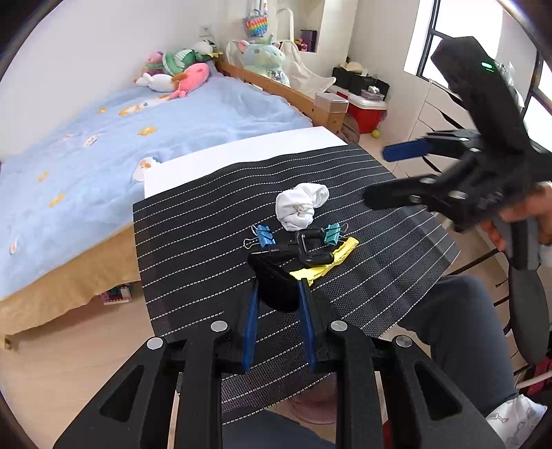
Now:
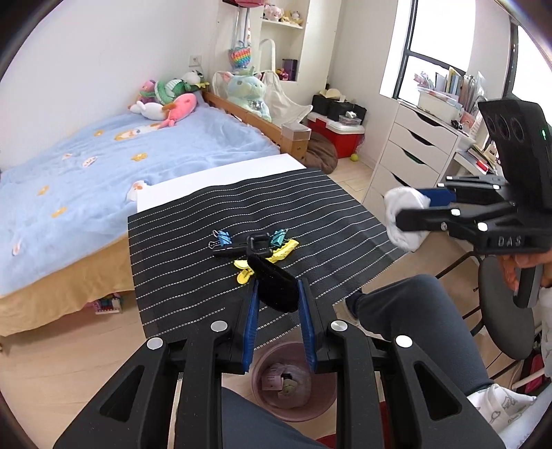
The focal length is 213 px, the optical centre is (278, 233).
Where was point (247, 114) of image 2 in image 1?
[269, 82]
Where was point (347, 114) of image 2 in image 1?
[370, 89]
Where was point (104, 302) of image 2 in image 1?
[112, 292]
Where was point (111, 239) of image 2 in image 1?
[115, 229]
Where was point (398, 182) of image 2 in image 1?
[429, 166]
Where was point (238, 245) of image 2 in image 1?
[286, 246]
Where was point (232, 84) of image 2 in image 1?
[248, 53]
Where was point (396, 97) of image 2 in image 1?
[420, 76]
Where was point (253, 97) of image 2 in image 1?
[272, 66]
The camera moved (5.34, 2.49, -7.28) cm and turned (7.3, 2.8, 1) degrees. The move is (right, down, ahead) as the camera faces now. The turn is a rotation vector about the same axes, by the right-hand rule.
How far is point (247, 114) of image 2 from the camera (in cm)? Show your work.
Match in image 1: (269, 82)
Lens distortion: too large to triangulate
Depth by eye ~ 75.0 cm
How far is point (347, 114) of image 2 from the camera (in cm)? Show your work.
Match in image 1: (370, 89)
Lens distortion: too large to triangulate
Depth by eye ~ 139.4 cm
